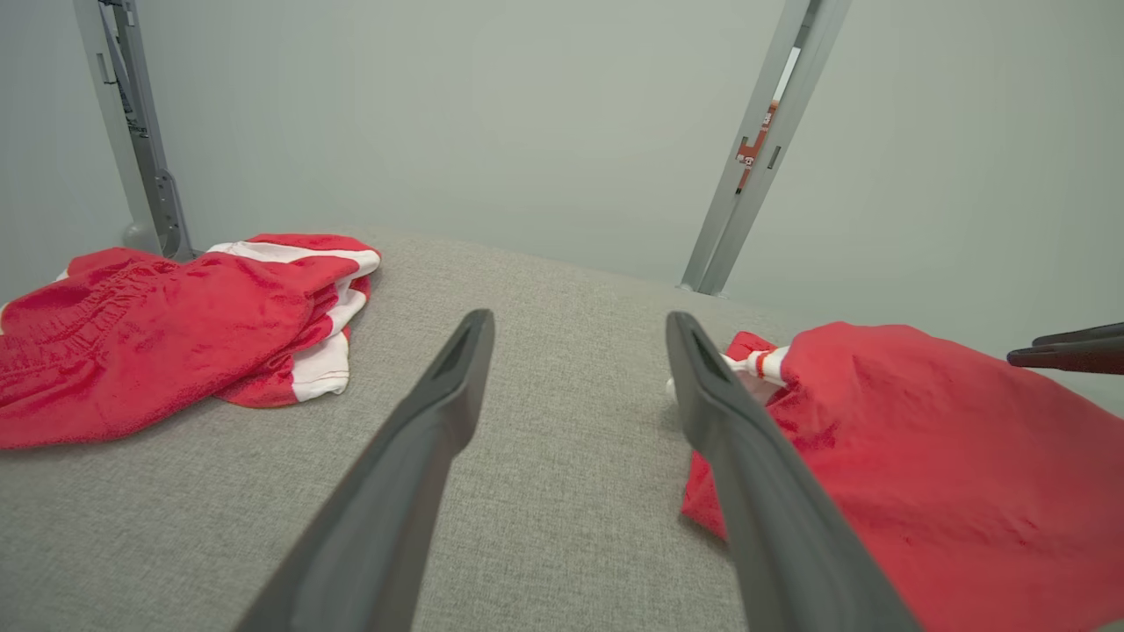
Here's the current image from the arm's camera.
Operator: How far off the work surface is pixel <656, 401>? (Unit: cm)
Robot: 0.0 centimetres
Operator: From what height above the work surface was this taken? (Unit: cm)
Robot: 19.6 centimetres
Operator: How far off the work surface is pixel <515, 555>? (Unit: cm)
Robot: 0.0 centimetres
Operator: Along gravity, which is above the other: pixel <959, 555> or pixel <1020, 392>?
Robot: pixel <1020, 392>
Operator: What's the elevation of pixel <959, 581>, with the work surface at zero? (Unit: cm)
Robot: 2.0 centimetres
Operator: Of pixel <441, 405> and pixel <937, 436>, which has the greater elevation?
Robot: pixel <441, 405>
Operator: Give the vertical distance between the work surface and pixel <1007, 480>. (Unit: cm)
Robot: 4.8 centimetres
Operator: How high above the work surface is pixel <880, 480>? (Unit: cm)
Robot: 3.4 centimetres
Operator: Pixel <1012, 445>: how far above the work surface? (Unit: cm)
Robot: 5.2 centimetres
